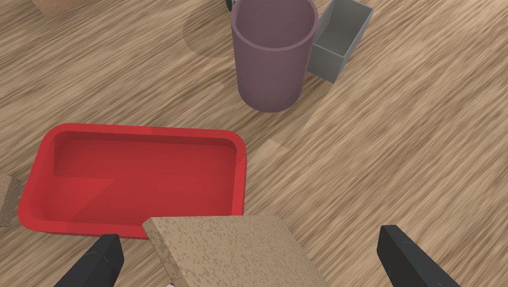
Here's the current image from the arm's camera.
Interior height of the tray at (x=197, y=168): 0.8 inches
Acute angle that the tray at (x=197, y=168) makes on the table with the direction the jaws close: 5°
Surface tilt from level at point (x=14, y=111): 0°
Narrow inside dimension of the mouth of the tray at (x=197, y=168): 3.3 inches
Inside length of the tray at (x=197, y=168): 7.0 inches
